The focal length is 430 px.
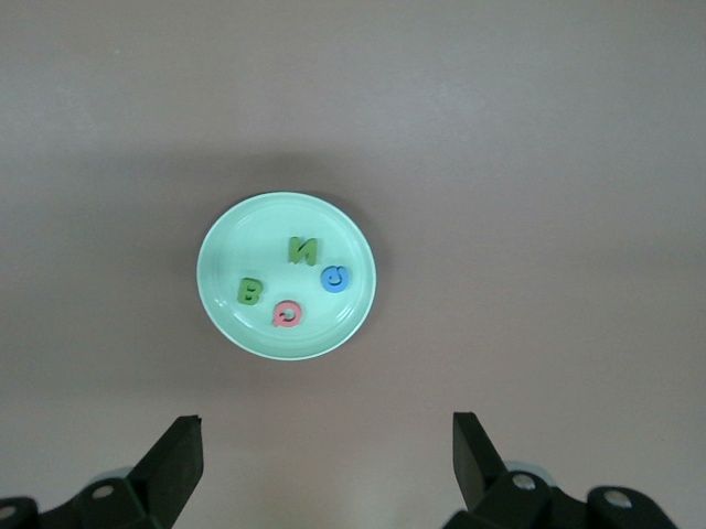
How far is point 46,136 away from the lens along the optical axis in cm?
45.1

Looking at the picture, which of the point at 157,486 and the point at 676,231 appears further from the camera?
the point at 676,231

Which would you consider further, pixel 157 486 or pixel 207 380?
pixel 207 380

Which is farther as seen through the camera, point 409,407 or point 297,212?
point 409,407

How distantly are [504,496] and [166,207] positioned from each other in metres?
0.47

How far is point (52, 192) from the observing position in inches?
18.41

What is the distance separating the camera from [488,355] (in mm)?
536

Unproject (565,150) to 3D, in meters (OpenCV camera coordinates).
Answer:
(0.230, -0.127, 0.465)

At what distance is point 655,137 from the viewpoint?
46.2 cm

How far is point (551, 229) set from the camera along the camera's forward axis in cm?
49.1

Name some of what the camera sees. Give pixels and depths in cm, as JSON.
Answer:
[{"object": "green plate", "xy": [227, 248], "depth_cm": 48.4}]

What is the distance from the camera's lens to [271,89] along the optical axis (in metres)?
0.44

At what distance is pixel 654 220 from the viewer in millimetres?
490

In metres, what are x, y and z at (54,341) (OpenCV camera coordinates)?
(-0.370, 0.092, 0.520)

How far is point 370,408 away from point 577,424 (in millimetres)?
281

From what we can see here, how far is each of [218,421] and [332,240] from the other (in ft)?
0.94

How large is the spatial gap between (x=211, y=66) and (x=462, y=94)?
0.26 meters

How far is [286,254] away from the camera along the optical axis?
490 mm
